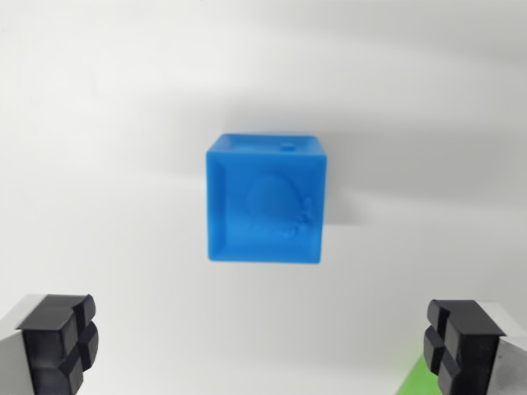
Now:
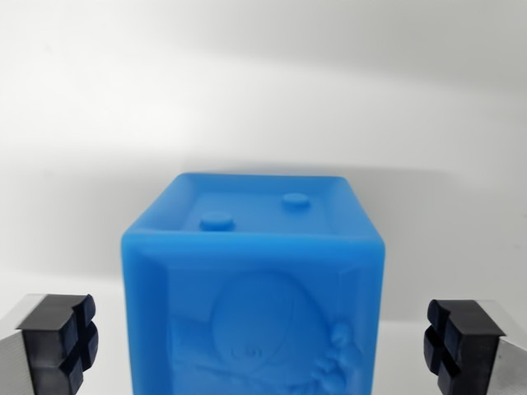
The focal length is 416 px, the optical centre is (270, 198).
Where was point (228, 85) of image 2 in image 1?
[251, 84]
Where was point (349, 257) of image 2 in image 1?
[310, 163]
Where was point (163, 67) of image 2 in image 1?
[215, 74]
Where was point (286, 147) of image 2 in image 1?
[283, 119]
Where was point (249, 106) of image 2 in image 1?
[262, 95]
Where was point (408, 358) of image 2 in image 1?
[355, 247]
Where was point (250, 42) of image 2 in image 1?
[263, 60]
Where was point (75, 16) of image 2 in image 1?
[168, 46]
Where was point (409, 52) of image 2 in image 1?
[350, 65]
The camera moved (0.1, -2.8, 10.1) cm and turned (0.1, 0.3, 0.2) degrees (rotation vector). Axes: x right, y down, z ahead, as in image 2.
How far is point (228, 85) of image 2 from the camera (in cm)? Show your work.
Match in image 1: (251, 84)
Lens distortion: small
Without the rotation = (251, 84) rotated by (-0.1, -0.3, -0.2) degrees = (248, 85)
Disparity in x = 248 − 228 = 20 px
Pixels from centre = 248 − 270 = -22 px
Depth = (focal length × move right − pixels from centre × move ahead) / disparity = (416 × 0.1 − (-22) × 10.1) / 20 = (41.6 − (-222.2)) / 20 = 263.8 / 20 = 13.2 cm
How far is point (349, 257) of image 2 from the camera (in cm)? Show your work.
Match in image 1: (310, 163)
Lens distortion: small
Without the rotation = (310, 163) rotated by (-0.1, -0.3, -0.2) degrees = (308, 164)
Disparity in y = 164 − 257 = -93 px
Pixels from centre = 164 − 198 = -34 px
Depth = (focal length × move down − pixels from centre × move ahead) / disparity = (416 × (-2.8) − (-34) × 10.1) / (-93) = (-1164.8 − (-343.4)) / (-93) = -821.4 / (-93) = 8.8 cm
